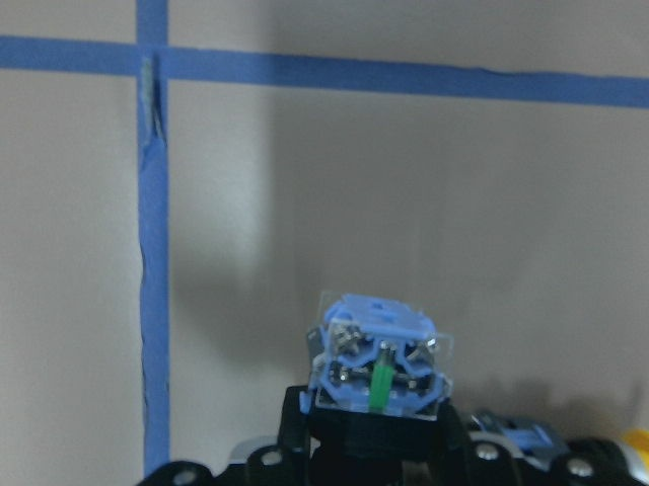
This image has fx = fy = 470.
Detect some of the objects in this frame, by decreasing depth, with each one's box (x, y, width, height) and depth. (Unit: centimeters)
1. blue tape: [167, 48, 482, 60], 15.4 cm
2. blue tape: [137, 0, 33, 475], 15.1 cm
3. blue tape: [0, 35, 139, 41], 15.1 cm

